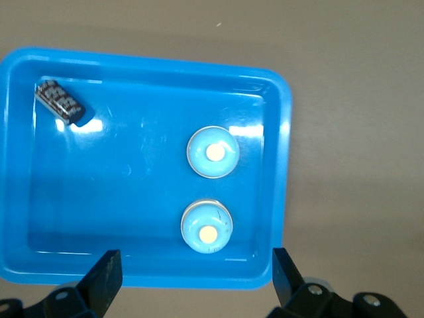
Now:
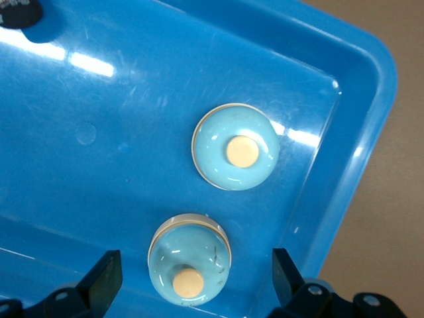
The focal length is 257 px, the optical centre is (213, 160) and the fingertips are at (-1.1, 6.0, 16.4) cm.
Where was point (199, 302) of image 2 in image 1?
[219, 245]
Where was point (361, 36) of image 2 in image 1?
[261, 71]
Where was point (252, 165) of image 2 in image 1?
[224, 158]
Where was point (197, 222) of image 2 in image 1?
[203, 202]
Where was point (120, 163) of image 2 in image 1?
[150, 181]
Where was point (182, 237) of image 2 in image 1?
[197, 212]
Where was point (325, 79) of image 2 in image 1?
[253, 97]
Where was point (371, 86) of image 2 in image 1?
[277, 95]
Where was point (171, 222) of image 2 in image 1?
[189, 207]
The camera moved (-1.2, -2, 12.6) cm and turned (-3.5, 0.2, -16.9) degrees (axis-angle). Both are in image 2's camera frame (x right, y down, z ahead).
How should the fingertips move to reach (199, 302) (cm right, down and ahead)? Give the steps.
Match in image 1: (219, 245)
Lens distortion: small
Without the rotation = (219, 245) rotated by (3.5, -0.2, 16.9) degrees = (196, 226)
Shift in y = 226 - 302 = -76 px
Pixels from centre = 226 - 160 = 66 px
Depth = (focal length × move down - pixels from centre × move ahead) / shift = (257 × (-2) - 66 × 12.6) / (-76) = (-514 - 831.6) / (-76) = -1345.6 / (-76) = 17.7 cm
Right of the camera ≈ -1.0 cm
Down from the camera ≈ 9.9 cm
From the fingertips = (right, down, depth) - fingertips = (-1.0, 9.9, 17.7) - (-1.1, 6.0, 16.4) = (0.1, 3.9, 1.3) cm
Between the fingers? no
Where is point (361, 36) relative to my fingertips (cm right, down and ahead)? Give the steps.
Match in image 1: (261, 71)
Lens distortion: small
Without the rotation = (261, 71) rotated by (3.5, -0.2, 16.9) degrees = (288, 72)
Shift in x = 288 - 361 = -73 px
Pixels from centre = 288 - 213 = 75 px
Depth = (focal length × move right - pixels from centre × move ahead) / shift = (257 × (-1.2) - 75 × 12.6) / (-73) = (-308.4 - 945) / (-73) = -1253.4 / (-73) = 17.2 cm
Right of the camera ≈ 10.1 cm
Down from the camera ≈ -8.4 cm
From the fingertips = (right, down, depth) - fingertips = (10.1, -8.4, 17.2) - (-1.1, 6.0, 16.4) = (11.2, -14.4, 0.8) cm
Between the fingers? no
